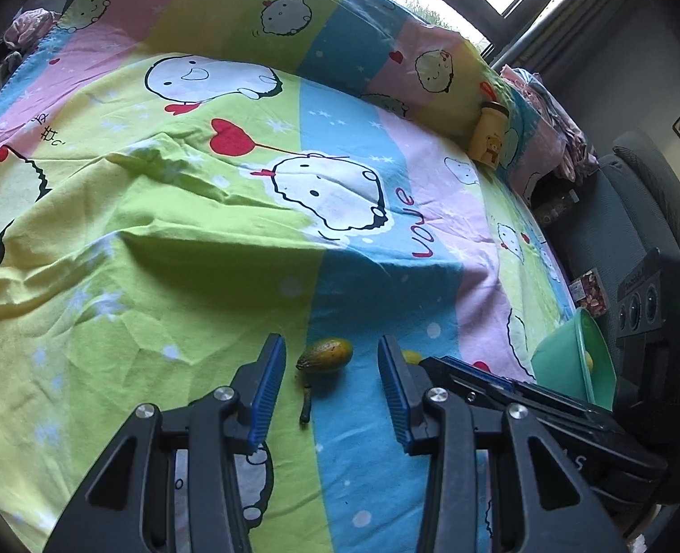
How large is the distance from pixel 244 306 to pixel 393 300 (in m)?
0.090

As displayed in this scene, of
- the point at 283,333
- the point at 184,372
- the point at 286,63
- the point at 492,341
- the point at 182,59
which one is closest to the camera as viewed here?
the point at 184,372

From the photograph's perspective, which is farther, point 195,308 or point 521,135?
point 521,135

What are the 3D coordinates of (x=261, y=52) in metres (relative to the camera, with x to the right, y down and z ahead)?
(-0.113, -0.323, 0.287)

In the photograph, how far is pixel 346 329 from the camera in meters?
0.154

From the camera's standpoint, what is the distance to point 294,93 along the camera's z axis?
0.890 ft

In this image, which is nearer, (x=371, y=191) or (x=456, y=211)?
(x=371, y=191)

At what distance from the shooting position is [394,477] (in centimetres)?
12.4

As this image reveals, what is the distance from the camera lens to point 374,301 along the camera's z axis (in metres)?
0.161

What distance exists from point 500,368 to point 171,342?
8.58 inches

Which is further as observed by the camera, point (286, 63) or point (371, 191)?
point (286, 63)

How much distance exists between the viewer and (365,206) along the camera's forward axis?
20.6cm

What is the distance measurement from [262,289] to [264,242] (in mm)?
23

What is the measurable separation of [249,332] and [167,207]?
7.6 centimetres

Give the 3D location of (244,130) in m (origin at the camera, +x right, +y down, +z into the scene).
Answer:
(-0.078, -0.120, 0.193)

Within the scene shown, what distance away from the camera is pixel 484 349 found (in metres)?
0.190

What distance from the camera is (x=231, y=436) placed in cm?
6.3

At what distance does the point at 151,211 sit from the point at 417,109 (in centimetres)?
47.0

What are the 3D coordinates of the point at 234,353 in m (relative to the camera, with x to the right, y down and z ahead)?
(-0.049, 0.036, 0.118)

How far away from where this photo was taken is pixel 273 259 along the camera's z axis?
0.424ft

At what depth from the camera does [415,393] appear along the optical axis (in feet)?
0.262

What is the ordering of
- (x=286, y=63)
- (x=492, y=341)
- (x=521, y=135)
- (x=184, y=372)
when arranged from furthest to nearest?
(x=521, y=135), (x=286, y=63), (x=492, y=341), (x=184, y=372)

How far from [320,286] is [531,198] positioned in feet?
2.697
